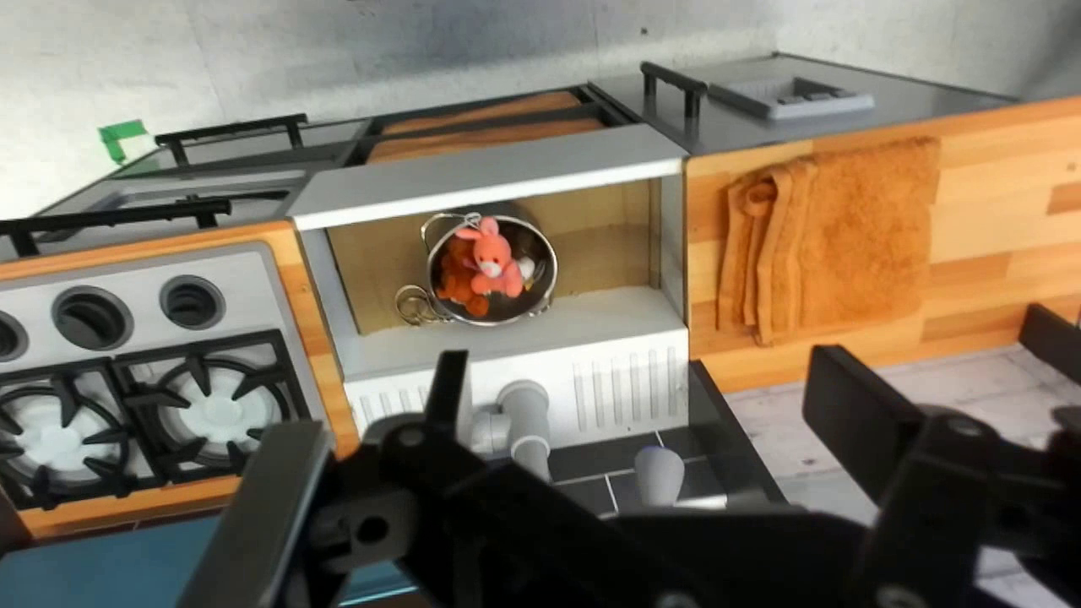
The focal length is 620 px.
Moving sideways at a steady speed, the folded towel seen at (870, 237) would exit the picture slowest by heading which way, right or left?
Left
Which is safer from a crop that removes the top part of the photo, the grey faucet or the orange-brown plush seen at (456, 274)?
The grey faucet
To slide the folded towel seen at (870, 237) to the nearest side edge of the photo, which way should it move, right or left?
Right
